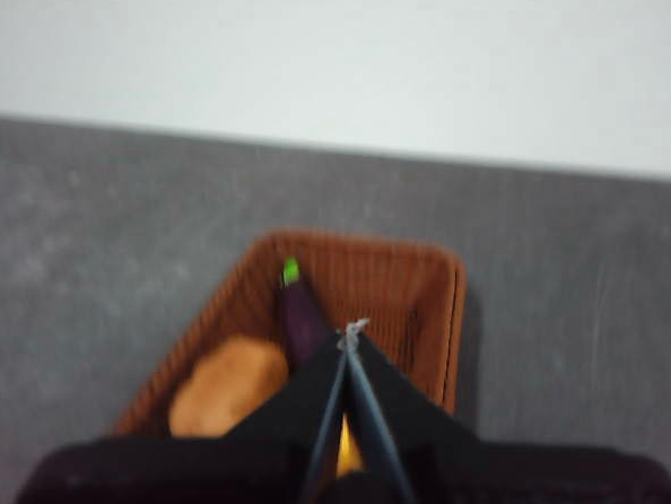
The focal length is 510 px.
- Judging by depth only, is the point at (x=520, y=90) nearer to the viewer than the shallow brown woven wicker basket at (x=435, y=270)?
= No.
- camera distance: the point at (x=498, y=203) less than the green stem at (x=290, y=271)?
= No.
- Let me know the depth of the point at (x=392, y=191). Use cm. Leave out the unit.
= 67.8
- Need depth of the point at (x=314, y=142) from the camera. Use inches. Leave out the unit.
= 31.6
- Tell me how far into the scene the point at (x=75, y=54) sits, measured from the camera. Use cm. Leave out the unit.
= 81.0
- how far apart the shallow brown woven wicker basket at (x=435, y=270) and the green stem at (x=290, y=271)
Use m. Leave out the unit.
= 0.130
